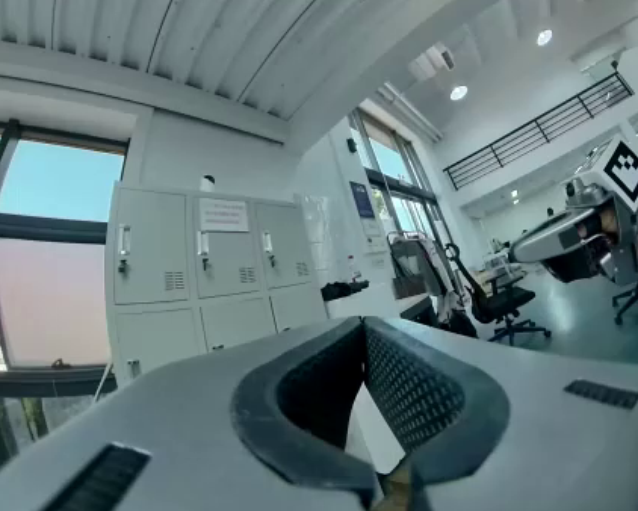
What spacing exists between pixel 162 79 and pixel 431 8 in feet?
6.634

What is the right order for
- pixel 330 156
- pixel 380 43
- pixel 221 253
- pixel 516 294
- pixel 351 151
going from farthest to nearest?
pixel 351 151, pixel 330 156, pixel 516 294, pixel 380 43, pixel 221 253

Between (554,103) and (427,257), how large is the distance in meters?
6.379

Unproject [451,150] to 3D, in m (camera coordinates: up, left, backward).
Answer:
(3.190, -4.098, -5.814)

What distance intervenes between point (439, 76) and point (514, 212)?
186.71 inches

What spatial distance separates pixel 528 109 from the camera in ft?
12.582

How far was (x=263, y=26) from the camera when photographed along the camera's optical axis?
1.080m

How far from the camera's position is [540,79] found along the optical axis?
327.5 cm

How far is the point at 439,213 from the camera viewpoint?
538.5 centimetres

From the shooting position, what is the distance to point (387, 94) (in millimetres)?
4412

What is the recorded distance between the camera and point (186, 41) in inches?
41.59

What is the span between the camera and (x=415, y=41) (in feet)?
3.479

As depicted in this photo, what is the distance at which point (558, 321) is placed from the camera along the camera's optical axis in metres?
1.673

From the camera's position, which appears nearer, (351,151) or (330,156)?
(330,156)

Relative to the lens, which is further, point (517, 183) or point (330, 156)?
point (517, 183)

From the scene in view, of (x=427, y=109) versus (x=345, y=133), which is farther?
(x=427, y=109)

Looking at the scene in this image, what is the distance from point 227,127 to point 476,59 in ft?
20.972

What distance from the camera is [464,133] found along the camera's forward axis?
17.569 feet

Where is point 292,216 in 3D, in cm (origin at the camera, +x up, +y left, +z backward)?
(21.8, 15.5, -131.0)

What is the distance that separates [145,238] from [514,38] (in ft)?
26.943

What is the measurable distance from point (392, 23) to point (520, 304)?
2.670m

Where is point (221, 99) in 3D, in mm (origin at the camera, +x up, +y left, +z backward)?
(1259, 874, -1599)

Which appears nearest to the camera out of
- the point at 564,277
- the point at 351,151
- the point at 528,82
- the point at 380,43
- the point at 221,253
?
the point at 564,277
